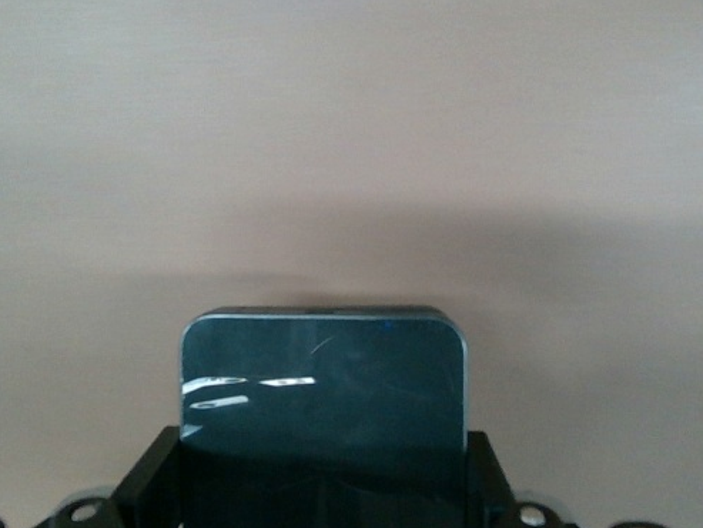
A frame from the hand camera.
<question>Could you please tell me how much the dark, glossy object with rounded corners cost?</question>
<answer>I'm sorry, but its price can't be told from the photo.</answer>
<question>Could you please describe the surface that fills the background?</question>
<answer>It is a plain, pale beige-grey surface with soft shadows on it.</answer>
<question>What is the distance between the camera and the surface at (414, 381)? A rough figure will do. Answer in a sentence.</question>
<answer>The z-distance from the camera to the surface at (414, 381) is 0.14 m.</answer>
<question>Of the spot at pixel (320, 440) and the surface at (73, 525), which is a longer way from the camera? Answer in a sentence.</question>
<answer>Of the spot at pixel (320, 440) and the surface at (73, 525), the one sitting further away is the spot at pixel (320, 440).</answer>
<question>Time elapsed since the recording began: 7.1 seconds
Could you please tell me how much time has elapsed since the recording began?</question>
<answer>7.1 seconds</answer>
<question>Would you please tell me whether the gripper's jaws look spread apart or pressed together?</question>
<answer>They look spread apart.</answer>
